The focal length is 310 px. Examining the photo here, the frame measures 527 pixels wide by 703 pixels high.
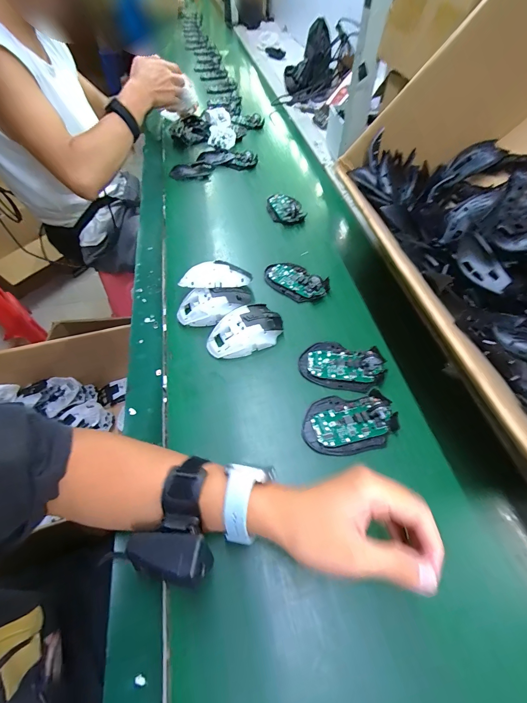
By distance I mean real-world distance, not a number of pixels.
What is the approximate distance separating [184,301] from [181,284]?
2.8cm

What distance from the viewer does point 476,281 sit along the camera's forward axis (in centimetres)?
38.1

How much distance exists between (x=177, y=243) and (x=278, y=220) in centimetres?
21.1

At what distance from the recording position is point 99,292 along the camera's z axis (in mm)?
1485

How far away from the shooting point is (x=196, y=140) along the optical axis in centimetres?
84.6

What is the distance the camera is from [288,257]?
0.57 meters

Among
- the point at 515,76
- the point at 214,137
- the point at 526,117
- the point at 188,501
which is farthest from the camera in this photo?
the point at 214,137

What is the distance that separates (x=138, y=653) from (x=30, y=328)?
1260 mm

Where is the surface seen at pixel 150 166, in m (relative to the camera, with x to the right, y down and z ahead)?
(-0.302, -0.496, 0.828)

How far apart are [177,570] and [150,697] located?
118 mm

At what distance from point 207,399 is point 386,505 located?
244 mm

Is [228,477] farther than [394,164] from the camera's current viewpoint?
No

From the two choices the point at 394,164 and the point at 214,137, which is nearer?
the point at 394,164

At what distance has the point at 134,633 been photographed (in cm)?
27.8

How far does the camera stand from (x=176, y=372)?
43.8cm

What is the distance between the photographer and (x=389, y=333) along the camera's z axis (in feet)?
2.22

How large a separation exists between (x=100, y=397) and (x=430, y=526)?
0.75 metres

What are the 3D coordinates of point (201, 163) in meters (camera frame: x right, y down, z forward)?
(-0.149, -0.455, 0.750)

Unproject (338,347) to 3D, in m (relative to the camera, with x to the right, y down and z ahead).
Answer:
(0.109, -0.006, 0.452)

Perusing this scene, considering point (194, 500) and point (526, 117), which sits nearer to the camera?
point (194, 500)

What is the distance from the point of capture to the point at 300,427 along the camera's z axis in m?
0.38

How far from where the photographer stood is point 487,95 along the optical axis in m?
0.45

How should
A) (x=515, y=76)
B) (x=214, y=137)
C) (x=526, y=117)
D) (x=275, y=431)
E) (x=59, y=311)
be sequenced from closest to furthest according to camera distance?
(x=275, y=431) < (x=515, y=76) < (x=526, y=117) < (x=214, y=137) < (x=59, y=311)
